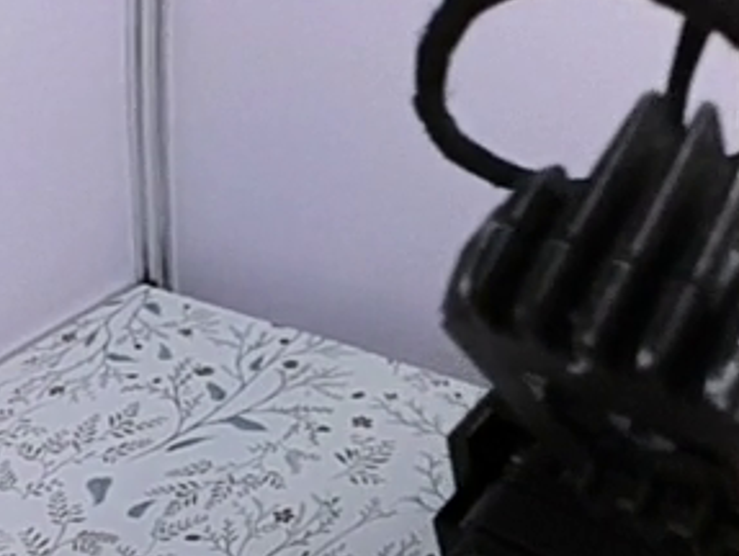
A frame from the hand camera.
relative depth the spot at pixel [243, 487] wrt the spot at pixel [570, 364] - 528 millimeters
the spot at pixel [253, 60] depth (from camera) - 800 millimeters
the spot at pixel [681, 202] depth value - 64 millimeters
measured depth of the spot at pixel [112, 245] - 877 millimeters
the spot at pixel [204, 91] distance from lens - 838 millimeters
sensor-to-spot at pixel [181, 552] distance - 529 millimeters
